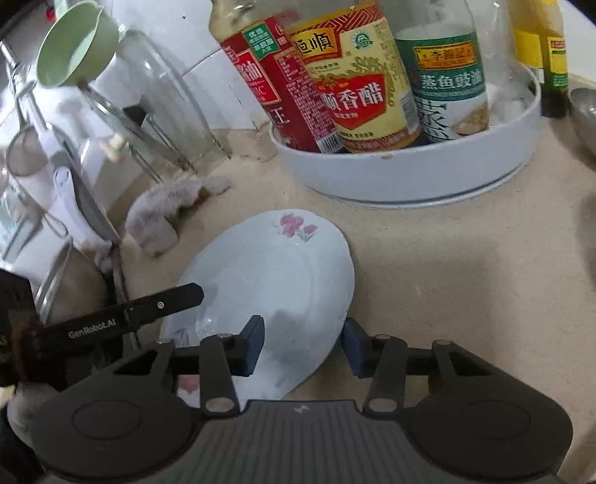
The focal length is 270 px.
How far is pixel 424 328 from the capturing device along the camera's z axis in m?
0.142

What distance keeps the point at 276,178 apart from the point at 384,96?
0.636 feet

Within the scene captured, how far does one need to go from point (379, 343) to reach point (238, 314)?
10.8 cm

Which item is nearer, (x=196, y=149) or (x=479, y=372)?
(x=479, y=372)

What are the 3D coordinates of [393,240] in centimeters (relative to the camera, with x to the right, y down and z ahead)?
(6.8, -1.2, 18.9)

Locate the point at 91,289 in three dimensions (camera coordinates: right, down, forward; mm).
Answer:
(-275, 42, 288)

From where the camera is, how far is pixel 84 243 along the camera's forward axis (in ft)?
1.336

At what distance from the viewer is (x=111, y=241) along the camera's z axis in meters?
0.433

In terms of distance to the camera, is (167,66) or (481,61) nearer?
(481,61)

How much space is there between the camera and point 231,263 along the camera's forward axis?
0.208 meters

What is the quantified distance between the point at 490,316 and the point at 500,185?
11.2 centimetres

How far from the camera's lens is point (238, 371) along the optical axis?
9.6 cm

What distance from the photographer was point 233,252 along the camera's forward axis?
212mm

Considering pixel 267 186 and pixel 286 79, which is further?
pixel 267 186

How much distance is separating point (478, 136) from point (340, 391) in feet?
0.559

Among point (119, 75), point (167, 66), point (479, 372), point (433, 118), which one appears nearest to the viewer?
point (479, 372)

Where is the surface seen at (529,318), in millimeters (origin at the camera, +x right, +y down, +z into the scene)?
(129, 34, 111)

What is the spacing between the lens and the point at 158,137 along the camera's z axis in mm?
355

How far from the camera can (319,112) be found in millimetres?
189

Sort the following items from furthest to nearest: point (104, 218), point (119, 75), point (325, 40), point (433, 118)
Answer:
point (104, 218), point (119, 75), point (433, 118), point (325, 40)

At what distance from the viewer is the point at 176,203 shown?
0.336 m

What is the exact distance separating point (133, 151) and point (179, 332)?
1.109 ft

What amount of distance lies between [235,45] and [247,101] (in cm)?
18.0
